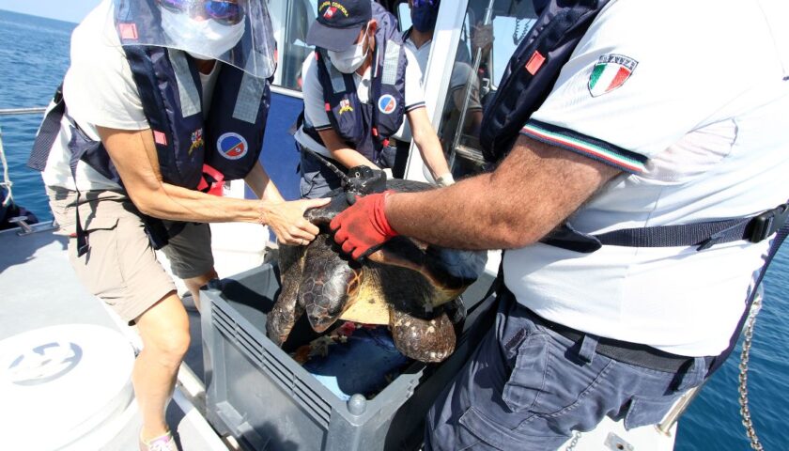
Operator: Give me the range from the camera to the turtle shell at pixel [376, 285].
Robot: Maybe 44.6 in.
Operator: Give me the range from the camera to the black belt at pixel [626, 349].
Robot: Maybe 28.1 in.
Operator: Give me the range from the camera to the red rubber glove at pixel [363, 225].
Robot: Maybe 35.8 in.
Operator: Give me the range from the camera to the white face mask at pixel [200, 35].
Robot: Maybe 34.5 in.
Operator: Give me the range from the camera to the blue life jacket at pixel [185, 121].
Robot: Maybe 38.9 in.
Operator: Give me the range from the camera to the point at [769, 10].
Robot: Maybe 20.9 in.
